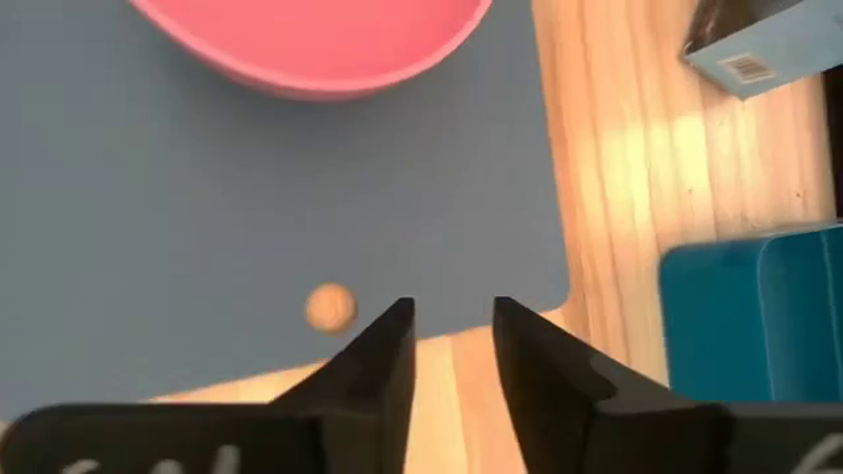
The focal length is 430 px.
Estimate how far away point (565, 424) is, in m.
0.067
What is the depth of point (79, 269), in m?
0.184
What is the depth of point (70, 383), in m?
0.182
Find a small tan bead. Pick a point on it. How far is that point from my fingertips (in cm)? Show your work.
Where the fingertips would meet: at (460, 312), depth ~ 10.9 cm
Small tan bead: at (329, 306), depth ~ 21.7 cm
Ahead = object depth - fingertip depth = 21.7 - 10.9 = 10.8 cm
Right of the fingertips ~ -5.6 cm
Down from the fingertips ~ 1.5 cm
Straight-line distance = sqrt(ahead**2 + right**2 + down**2) = sqrt(10.8**2 + (-5.6)**2 + 1.5**2) = 12.3 cm
